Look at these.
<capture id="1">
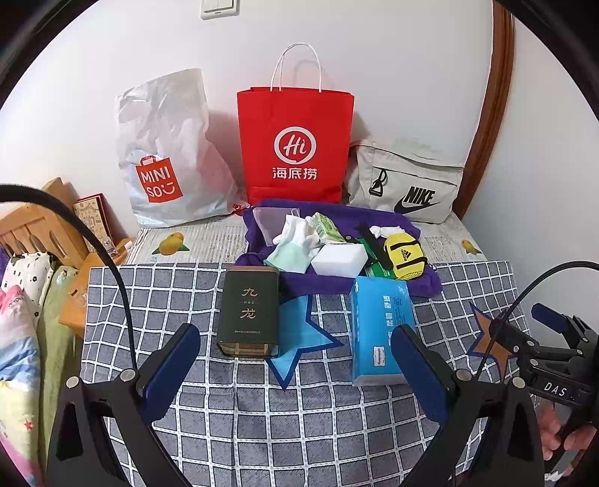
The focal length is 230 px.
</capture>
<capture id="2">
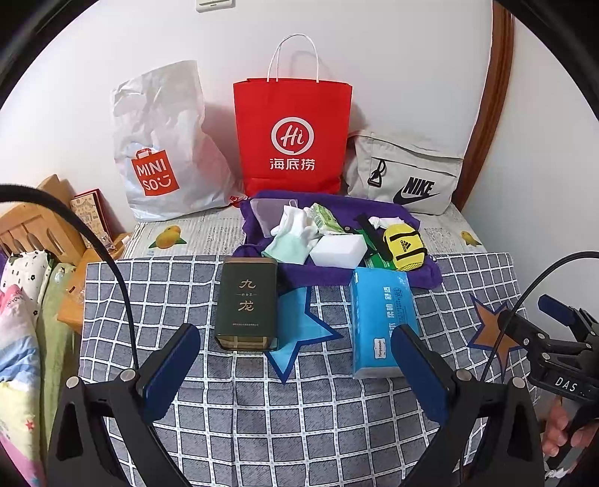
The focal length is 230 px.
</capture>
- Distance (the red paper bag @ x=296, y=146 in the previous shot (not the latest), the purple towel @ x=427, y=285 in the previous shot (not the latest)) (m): 0.366
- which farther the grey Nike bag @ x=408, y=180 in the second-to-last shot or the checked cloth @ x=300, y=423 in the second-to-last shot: grey Nike bag
